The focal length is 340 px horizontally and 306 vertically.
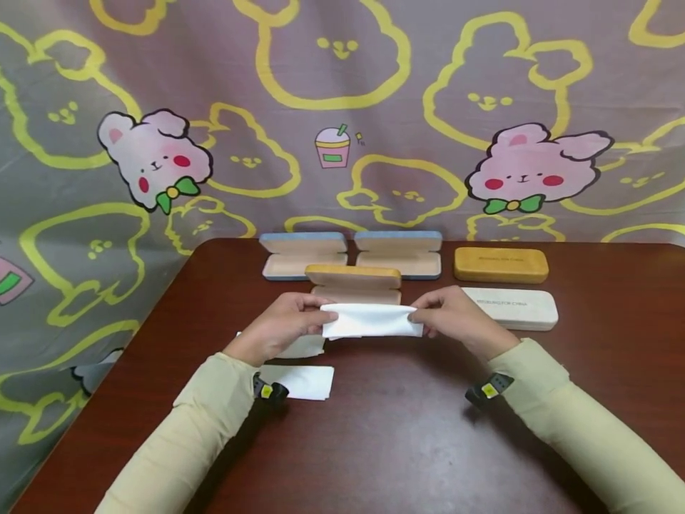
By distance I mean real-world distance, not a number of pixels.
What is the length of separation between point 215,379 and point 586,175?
58.8 centimetres

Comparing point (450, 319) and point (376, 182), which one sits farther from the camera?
point (376, 182)

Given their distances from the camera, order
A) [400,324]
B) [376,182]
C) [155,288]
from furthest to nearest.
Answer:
[155,288], [376,182], [400,324]

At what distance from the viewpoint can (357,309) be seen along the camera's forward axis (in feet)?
1.595

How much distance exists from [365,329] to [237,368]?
0.173 meters

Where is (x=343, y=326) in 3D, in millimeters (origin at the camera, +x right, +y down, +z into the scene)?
(3, 110, 487)

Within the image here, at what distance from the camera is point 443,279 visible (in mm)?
612

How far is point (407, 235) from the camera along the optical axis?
0.587 m

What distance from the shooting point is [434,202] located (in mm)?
600

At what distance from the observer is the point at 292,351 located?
0.543 meters

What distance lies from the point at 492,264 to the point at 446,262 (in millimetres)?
109

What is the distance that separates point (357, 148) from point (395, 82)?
132 millimetres

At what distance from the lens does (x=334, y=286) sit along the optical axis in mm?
609

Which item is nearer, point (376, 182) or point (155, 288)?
point (376, 182)

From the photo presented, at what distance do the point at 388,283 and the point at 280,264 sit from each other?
0.730 ft

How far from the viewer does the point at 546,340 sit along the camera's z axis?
0.479 m

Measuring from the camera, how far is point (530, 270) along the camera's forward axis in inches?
21.48

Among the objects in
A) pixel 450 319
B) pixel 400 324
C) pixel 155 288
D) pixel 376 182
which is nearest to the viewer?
pixel 450 319

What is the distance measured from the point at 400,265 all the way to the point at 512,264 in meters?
0.211

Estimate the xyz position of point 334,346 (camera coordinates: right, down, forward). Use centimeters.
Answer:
(-1.2, 16.0, 54.5)

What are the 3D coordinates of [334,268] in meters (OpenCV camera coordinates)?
(-0.012, 0.022, 0.560)

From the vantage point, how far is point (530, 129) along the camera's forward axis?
0.442 metres

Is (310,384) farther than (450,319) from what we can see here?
Yes
